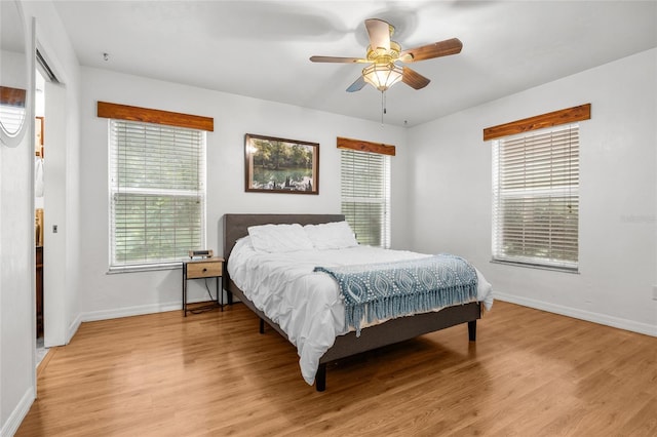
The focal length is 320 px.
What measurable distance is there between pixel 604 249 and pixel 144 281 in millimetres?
4912

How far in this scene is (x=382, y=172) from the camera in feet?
17.8

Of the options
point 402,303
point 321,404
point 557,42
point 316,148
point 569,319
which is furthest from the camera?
point 316,148

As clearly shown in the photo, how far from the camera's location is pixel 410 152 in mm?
5605

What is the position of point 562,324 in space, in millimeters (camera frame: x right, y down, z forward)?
(2380, 1083, 3283)

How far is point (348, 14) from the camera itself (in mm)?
2434

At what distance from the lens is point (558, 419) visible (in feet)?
5.78

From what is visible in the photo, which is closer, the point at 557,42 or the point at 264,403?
the point at 264,403

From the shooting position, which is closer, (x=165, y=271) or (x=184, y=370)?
(x=184, y=370)

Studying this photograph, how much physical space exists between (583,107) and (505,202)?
1.33m

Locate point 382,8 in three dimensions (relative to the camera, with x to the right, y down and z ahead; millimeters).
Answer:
(393, -1531, 2350)

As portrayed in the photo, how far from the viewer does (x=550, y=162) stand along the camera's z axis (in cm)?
376

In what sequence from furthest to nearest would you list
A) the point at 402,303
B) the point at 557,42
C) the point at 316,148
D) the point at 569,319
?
the point at 316,148 → the point at 569,319 → the point at 557,42 → the point at 402,303

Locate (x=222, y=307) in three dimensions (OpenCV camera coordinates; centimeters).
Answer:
(-125, 104, 378)

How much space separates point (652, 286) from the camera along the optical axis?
9.84 ft

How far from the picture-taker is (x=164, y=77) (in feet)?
11.8

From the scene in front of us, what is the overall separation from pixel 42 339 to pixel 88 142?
1.93m

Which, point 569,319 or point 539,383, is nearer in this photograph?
point 539,383

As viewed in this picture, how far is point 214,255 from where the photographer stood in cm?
395

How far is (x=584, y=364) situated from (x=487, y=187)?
8.24 feet

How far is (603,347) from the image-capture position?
2.72 metres

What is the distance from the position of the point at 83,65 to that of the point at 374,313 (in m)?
3.77

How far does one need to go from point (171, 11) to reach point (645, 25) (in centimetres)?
374
